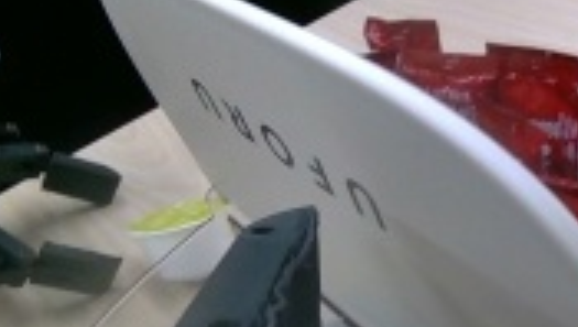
[request] Give me the depth of point (576, 110).
[A] 3.0in
[B] 6.7in
[reply] B
[request] How big is the depth gap between point (163, 199) and point (67, 265)?
[A] 3.3in
[B] 6.4in
[reply] A
[request] I'd like the distance from the camera to point (506, 14).
[A] 21.0in
[B] 40.8in
[reply] A
[request] Tell which is farther away: point (374, 44) or point (331, 37).
[A] point (374, 44)
[B] point (331, 37)
[reply] B
[request] I want to know how far point (576, 84) is from the camera.
[A] 0.8in
[B] 6.8in
[C] 1.6in
[D] 3.3in
[reply] B
